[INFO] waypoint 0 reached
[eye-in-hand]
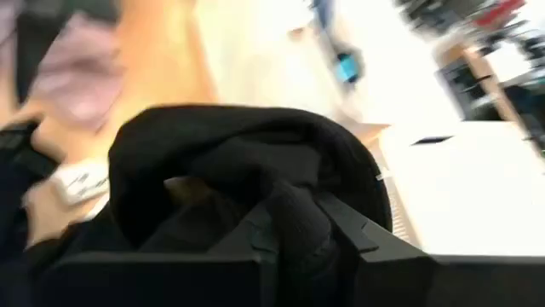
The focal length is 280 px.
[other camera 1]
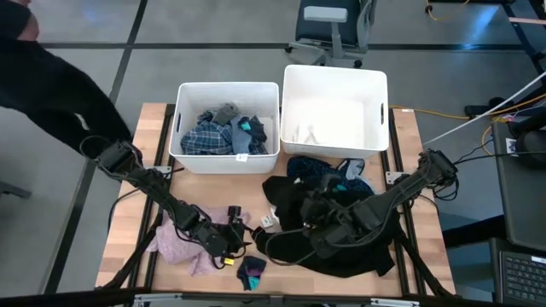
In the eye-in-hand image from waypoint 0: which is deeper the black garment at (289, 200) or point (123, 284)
The black garment at (289, 200).
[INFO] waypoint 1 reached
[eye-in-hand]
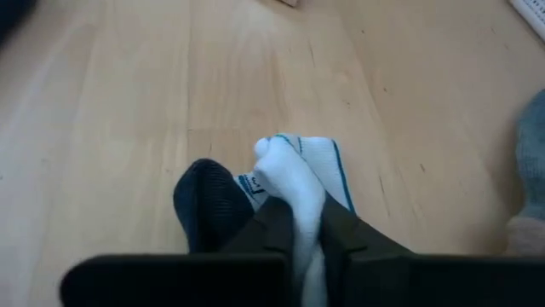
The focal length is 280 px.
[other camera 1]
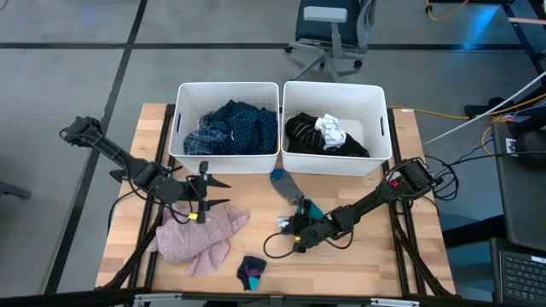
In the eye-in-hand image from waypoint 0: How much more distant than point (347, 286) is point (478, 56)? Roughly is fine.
283 cm.
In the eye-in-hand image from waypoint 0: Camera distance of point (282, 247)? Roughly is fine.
7 cm.
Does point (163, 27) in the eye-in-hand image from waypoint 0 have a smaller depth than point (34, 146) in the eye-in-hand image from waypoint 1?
No.
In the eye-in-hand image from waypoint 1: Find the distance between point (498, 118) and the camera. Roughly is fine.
16 cm.
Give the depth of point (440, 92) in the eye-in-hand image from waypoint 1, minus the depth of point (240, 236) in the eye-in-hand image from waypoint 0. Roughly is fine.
10 cm.
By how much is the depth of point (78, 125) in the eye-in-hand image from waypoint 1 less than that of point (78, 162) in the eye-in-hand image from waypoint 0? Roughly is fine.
17 cm.
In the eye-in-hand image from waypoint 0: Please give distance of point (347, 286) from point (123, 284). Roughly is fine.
5 cm.
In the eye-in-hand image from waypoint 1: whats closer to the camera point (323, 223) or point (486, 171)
Point (323, 223).
